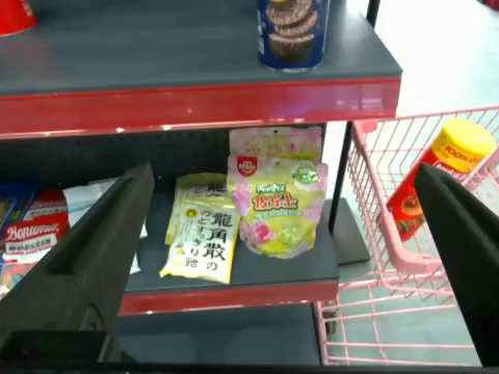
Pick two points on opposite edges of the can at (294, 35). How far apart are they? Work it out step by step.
Real span ≈ 6.1 cm
Edges: (258, 35), (324, 35)
Span in the image = 324 − 258 = 66 px
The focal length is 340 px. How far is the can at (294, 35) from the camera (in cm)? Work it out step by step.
Depth = focal length × real span ÷ span in the image = 340 × 6.1 ÷ 66 = 31.4 cm
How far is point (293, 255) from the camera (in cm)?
66.6
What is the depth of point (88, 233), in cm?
8.9
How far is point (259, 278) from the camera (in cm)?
64.2
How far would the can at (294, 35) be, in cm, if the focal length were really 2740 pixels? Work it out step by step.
Depth = focal length × real span ÷ span in the image = 2740 × 6.1 ÷ 66 = 253.2 cm
